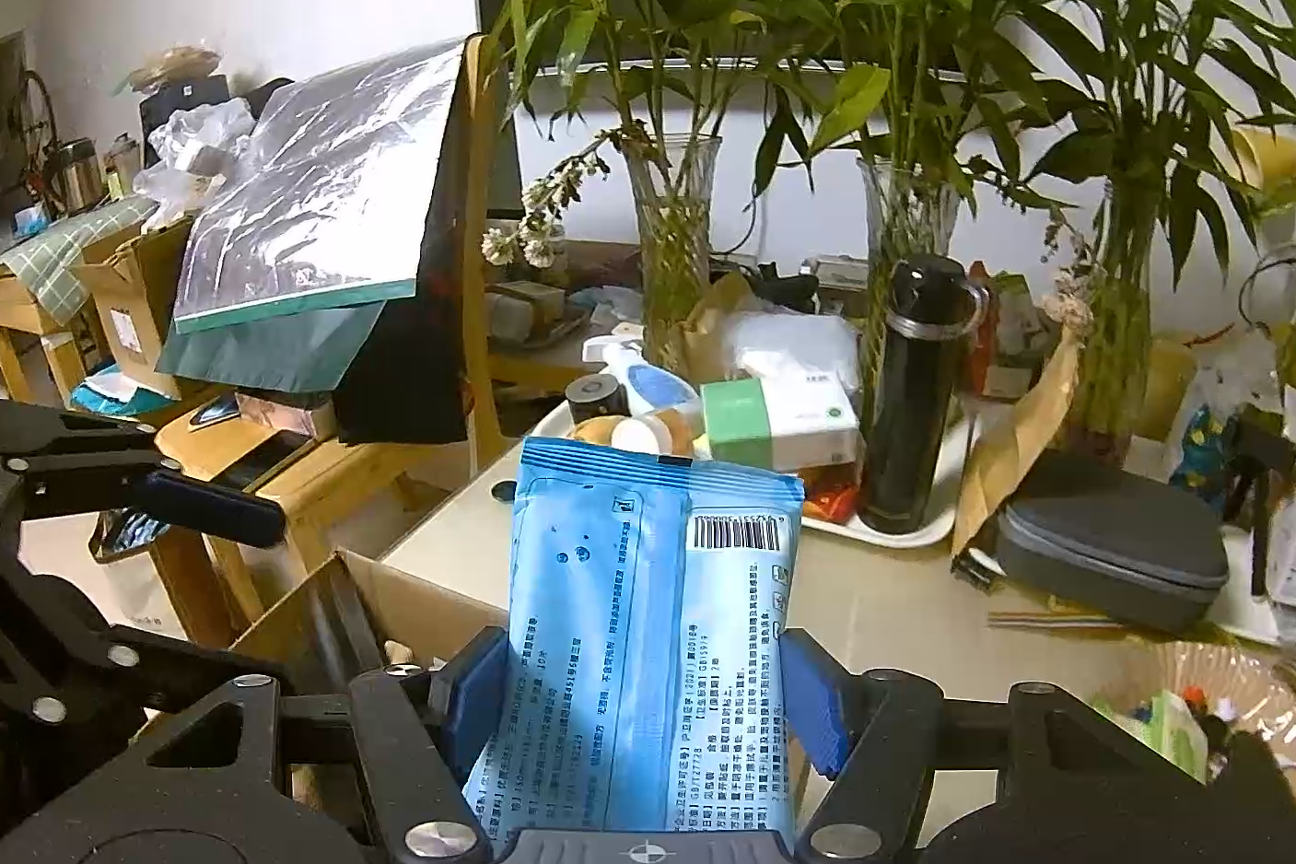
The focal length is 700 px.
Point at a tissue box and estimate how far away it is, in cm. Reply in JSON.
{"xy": [791, 422], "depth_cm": 59.0}
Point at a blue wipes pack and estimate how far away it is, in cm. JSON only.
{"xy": [643, 700], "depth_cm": 13.3}
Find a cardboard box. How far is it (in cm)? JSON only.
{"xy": [136, 280], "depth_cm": 86.1}
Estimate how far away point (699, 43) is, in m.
0.567
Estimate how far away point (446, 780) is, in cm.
6.8
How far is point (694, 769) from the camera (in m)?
0.125
